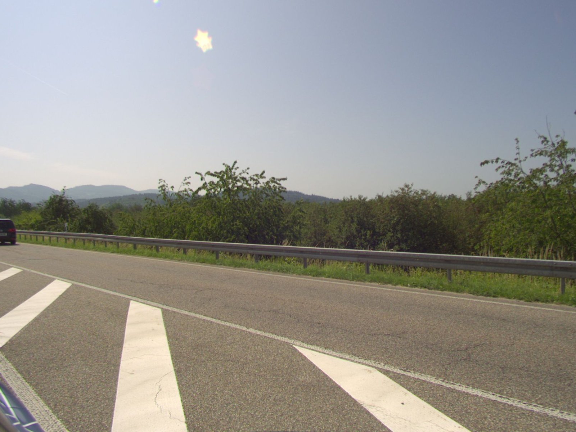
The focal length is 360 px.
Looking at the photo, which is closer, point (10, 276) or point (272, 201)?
point (10, 276)

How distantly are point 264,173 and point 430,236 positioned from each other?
44.0ft

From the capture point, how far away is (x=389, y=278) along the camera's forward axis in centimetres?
1055

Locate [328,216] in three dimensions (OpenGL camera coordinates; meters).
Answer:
(4.22, -0.01, -37.81)

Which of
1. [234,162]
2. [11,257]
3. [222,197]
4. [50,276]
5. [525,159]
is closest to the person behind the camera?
[50,276]

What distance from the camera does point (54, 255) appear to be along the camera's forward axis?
54.4 ft

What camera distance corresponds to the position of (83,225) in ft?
137

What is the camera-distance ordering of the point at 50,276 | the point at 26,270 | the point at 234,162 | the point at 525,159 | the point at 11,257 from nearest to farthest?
the point at 50,276
the point at 26,270
the point at 525,159
the point at 11,257
the point at 234,162

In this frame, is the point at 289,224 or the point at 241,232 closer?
the point at 241,232

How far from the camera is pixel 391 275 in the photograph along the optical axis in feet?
34.6

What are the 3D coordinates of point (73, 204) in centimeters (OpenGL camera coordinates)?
(-3020, 155, -5048)

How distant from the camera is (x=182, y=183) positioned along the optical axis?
1138 inches

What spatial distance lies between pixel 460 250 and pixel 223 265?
63.2 ft

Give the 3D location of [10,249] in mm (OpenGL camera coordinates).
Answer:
(-15698, -1829, -20257)

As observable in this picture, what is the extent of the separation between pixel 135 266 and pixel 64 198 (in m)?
44.7

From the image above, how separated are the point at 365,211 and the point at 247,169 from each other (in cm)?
1107

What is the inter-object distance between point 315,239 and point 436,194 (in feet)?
34.9

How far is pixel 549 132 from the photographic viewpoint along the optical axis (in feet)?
38.9

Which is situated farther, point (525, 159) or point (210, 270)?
point (525, 159)

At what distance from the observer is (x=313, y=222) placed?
3261 cm

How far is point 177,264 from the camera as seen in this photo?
12730mm

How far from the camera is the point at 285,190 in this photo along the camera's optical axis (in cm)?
2320

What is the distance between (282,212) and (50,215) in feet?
128
